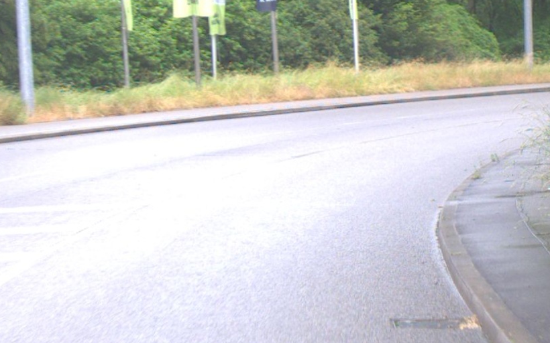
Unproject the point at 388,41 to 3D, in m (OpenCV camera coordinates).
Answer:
(3.83, -4.38, 78.02)

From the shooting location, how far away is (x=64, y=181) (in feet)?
93.8

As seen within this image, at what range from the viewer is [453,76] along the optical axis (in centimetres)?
7714

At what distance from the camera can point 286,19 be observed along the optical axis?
75.1 m

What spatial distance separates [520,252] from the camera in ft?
57.8

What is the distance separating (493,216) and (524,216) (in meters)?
0.38

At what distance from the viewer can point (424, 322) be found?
46.0ft

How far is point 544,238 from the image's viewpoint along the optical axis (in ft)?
62.0

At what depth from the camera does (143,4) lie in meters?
68.0

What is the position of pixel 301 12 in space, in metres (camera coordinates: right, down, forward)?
(0.89, -5.30, 76.98)

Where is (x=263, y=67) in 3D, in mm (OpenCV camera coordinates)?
(-361, -3340, 74408)

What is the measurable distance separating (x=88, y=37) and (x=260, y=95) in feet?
23.8

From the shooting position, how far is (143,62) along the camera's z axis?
68444 millimetres

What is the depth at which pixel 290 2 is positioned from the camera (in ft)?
227
